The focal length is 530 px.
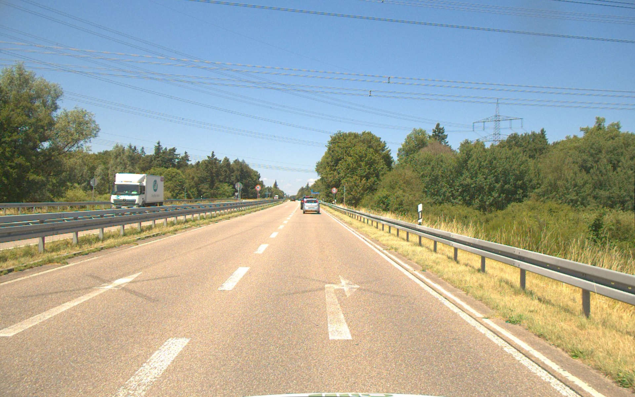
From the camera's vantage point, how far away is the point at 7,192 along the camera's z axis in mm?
50276

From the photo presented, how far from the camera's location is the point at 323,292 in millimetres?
8849

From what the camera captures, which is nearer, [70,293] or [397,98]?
[70,293]

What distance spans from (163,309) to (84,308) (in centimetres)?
106

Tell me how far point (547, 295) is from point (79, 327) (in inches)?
270

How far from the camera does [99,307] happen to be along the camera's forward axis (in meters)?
7.39

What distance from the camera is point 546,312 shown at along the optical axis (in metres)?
7.00

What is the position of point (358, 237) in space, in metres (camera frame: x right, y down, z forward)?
(1.43, 1.63, 21.71)

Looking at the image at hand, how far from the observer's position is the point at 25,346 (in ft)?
18.1

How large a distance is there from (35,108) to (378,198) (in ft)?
117

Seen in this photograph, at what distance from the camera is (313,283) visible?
9776mm

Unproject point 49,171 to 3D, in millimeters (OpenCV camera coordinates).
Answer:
(-31705, -2617, 61950)

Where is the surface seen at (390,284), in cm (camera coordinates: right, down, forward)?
(124, 157, 982)

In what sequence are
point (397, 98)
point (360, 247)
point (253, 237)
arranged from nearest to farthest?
point (360, 247), point (253, 237), point (397, 98)

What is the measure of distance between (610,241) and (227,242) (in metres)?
17.3

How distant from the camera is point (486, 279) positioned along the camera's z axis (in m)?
9.79

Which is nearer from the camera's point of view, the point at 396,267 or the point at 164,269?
the point at 164,269

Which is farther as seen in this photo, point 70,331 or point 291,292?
point 291,292

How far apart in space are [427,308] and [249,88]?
40.5 meters

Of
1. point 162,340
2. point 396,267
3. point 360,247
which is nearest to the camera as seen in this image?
point 162,340

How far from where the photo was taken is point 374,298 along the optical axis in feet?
27.8

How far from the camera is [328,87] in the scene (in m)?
47.0

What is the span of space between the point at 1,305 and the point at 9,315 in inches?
30.4
